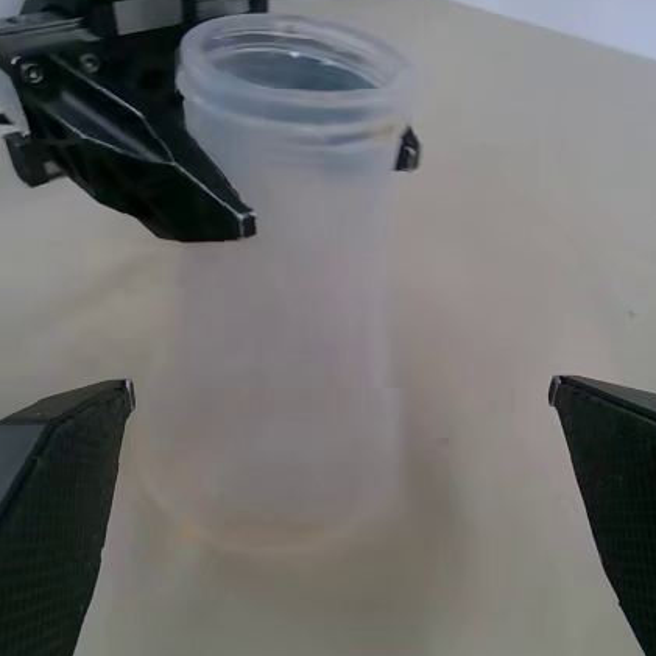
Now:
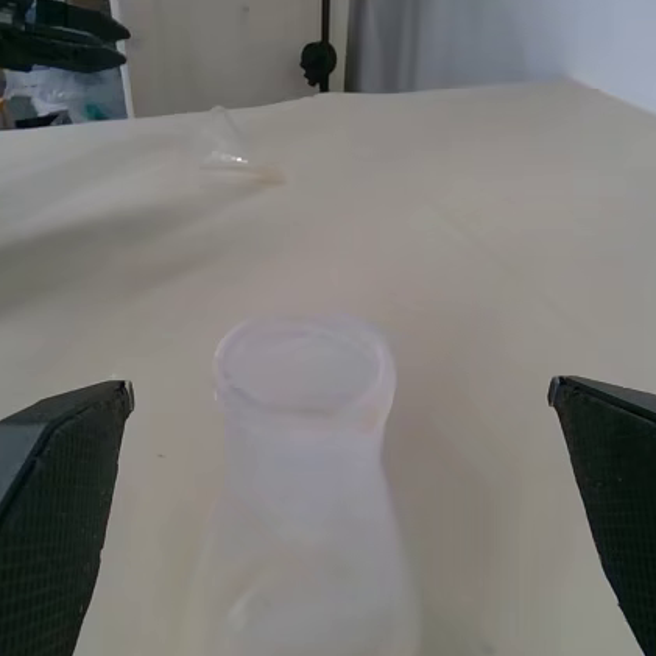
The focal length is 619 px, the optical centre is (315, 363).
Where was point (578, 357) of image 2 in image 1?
[454, 203]
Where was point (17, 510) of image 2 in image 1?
on the gripper
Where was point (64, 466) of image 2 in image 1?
on the gripper
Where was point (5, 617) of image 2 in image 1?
on the gripper
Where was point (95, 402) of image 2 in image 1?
on the gripper
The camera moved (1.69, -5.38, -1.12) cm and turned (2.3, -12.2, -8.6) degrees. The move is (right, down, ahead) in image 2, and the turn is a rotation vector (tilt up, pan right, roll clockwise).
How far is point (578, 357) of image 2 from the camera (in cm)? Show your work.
Same point in image 1: (454, 203)
Lens distortion: small
Corrected for the turn = (454, 203) rotated by (-2.3, 12.2, 8.6) degrees = (622, 252)
Parallax in y = 252 - 357 = -105 px
Pixels from centre = 252 - 363 = -111 px
Depth = (focal length * move down - pixels from centre * move ahead) / parallax = (619 * (-5.38) - (-111) * (-1.12)) / (-105) = (-3330.22 - 124.32) / (-105) = -3454.54 / (-105) = 32.9 cm
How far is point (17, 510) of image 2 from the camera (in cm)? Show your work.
Same point in image 1: it moves with the camera, so can't triangulate
Depth ~ 6.3 cm
